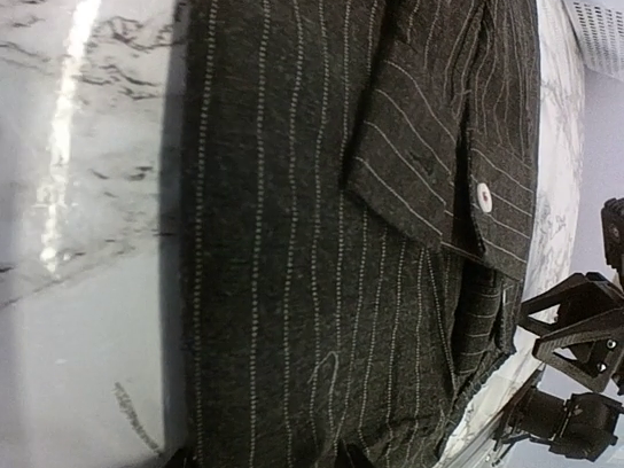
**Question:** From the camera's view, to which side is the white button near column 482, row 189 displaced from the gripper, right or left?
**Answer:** Right

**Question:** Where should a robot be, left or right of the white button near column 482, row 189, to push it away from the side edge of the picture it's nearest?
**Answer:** Right

